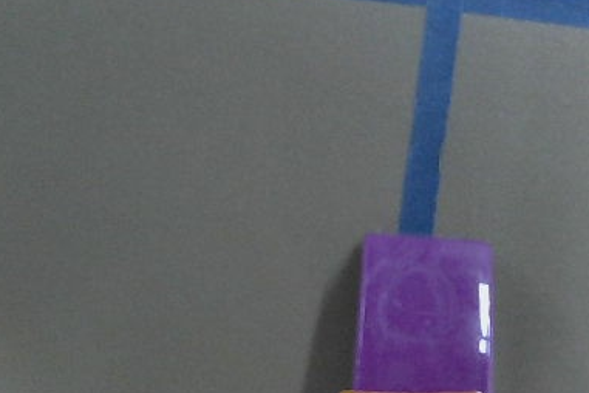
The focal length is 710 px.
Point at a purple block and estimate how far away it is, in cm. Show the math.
Location: (425, 288)
Edges: (358, 311), (491, 319)
Apparent span = sqrt((491 - 358)**2 + (319 - 311)**2) = 133 px
Actual span ~ 3.3 cm
Depth = focal length * actual span / apparent span = 710 * 3.3 / 133 = 17.6 cm
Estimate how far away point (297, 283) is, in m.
0.20
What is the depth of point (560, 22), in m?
0.20
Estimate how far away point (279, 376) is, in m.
0.20
